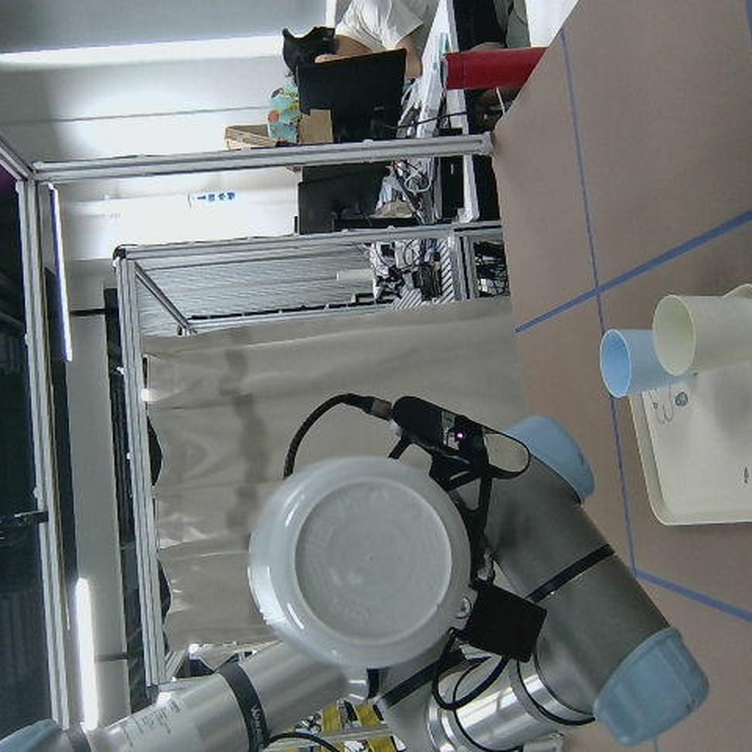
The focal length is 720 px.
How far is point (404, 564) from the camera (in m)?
0.290
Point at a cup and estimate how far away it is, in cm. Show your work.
Location: (704, 332)
Edge pixels: (713, 296), (713, 367)
Apparent size = 367 - 296 = 71 px
True size ≈ 6.5 cm
Depth = focal length · true size / apparent size = 720 · 6.5 / 71 = 65.9 cm
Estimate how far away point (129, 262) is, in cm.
203.1
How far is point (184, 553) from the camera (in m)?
1.932
